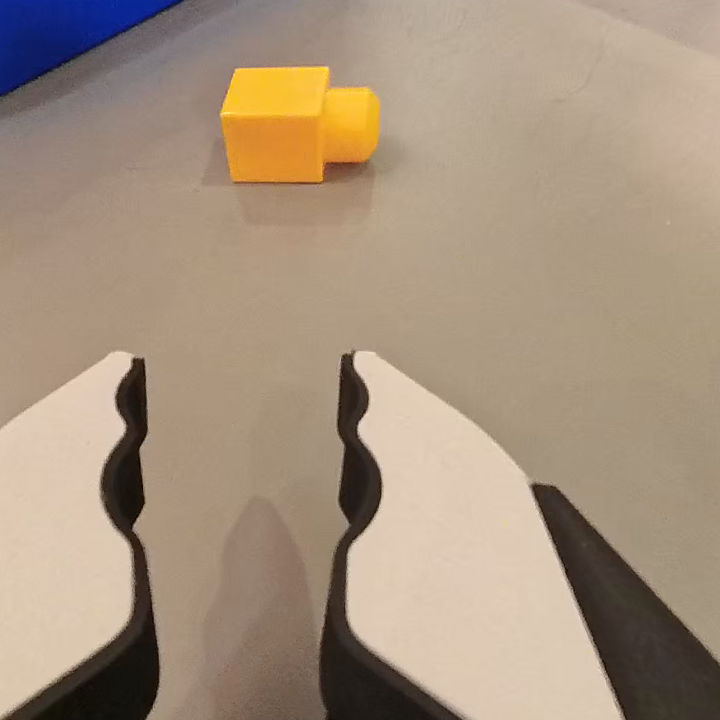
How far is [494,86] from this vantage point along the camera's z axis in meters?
0.315

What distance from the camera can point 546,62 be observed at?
1.065ft

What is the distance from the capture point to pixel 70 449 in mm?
91

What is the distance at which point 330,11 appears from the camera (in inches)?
14.15

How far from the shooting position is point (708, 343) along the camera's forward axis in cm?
22.9

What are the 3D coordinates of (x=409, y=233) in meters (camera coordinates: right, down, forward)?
(0.014, -0.046, 0.260)

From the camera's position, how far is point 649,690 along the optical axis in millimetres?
70

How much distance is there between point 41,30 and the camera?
31.8 cm

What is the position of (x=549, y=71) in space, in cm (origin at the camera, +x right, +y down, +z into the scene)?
(7.6, -12.3, 32.0)

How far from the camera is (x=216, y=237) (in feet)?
0.853

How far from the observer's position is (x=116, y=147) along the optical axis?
0.295 metres
